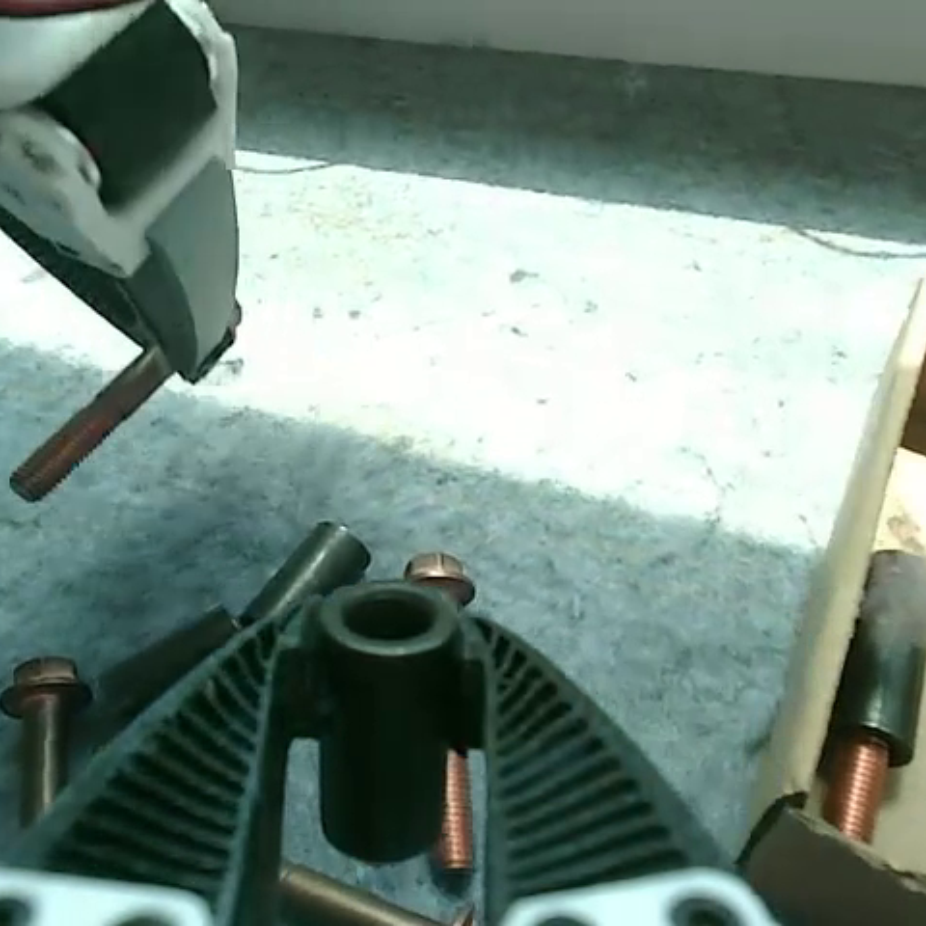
Please tell me the depth of the black sleeve as seen from the camera.
113 millimeters
Actual length of the black sleeve, please.
40 millimeters
I'm curious how wide the black sleeve is.
20 millimeters
Let me check the distance from the raised bolt at (105, 431) to the black sleeve at (382, 705).
128 millimeters
What's the depth of the raised bolt in this frame?
210 millimeters
